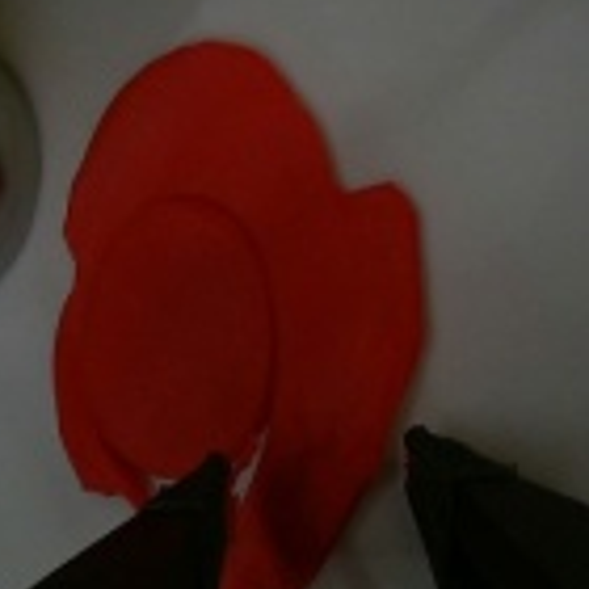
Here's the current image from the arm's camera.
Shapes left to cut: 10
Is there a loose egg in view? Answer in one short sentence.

No, there is no loose egg in view.

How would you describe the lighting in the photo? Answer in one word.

Dim

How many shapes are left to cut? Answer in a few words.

10 shapes

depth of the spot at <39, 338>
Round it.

roughly 19 centimeters

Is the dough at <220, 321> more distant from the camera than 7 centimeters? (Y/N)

Y

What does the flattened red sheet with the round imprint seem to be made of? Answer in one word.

Dough

